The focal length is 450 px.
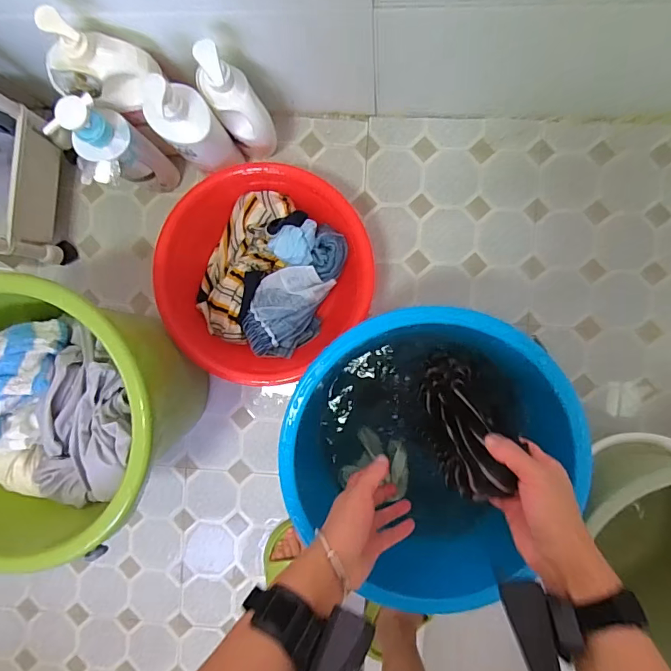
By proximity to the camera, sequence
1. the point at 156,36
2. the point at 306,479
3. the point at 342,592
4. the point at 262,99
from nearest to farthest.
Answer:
the point at 342,592, the point at 306,479, the point at 156,36, the point at 262,99

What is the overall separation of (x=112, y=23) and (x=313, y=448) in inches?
23.02

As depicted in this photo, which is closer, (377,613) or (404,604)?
(404,604)

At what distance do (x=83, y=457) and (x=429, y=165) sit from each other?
2.269 ft

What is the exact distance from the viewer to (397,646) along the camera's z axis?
68.7cm

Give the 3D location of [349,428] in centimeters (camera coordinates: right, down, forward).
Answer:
(2.0, 13.2, 63.7)

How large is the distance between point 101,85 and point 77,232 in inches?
13.00

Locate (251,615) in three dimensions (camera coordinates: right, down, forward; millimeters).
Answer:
(-68, 224, 359)

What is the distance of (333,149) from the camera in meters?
0.788

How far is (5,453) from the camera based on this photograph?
1.993ft

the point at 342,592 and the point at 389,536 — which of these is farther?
the point at 389,536

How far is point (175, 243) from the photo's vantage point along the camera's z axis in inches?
27.55

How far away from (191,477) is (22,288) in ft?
1.523

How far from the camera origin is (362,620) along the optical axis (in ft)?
1.128

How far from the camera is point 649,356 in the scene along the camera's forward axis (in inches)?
29.66

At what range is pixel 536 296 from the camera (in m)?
0.767

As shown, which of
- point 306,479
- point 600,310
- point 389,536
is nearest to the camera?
point 389,536

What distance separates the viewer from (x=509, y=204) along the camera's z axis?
76.8cm

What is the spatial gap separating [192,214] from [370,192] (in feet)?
0.994

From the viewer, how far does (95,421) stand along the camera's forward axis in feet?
1.847

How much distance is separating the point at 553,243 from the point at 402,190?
27.4cm

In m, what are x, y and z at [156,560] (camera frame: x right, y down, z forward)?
(-0.336, 0.424, 0.845)

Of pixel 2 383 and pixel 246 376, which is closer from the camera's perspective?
pixel 2 383
